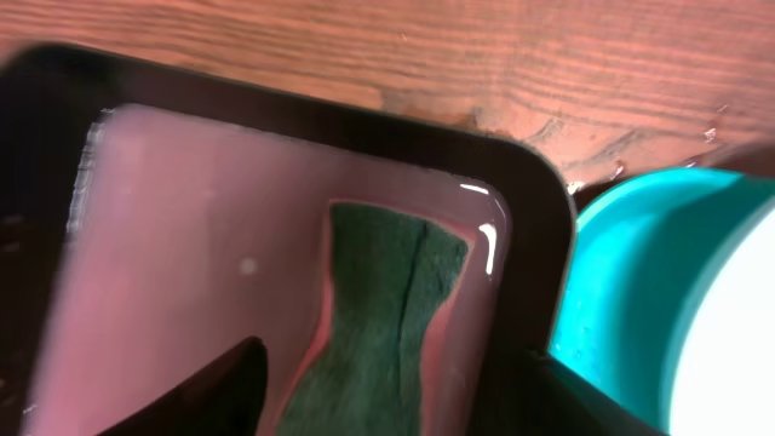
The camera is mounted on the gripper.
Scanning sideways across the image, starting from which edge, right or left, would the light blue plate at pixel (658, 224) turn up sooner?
right
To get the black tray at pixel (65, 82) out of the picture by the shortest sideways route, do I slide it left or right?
left
